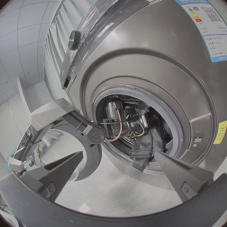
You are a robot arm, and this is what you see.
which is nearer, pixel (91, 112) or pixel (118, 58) Pixel (118, 58)
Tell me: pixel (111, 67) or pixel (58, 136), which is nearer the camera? Pixel (111, 67)
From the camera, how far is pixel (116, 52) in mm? 119 millimeters
